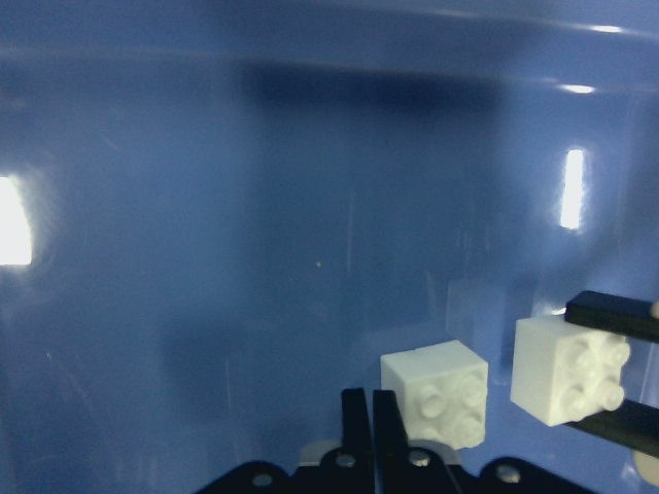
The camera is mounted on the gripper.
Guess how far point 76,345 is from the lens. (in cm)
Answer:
13.6 cm
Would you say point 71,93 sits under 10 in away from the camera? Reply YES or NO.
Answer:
YES
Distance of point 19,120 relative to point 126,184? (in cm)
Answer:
2.9 cm
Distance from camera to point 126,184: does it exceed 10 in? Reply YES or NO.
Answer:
NO
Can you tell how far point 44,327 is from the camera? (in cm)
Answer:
13.2 cm
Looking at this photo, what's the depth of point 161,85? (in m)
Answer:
0.128 m
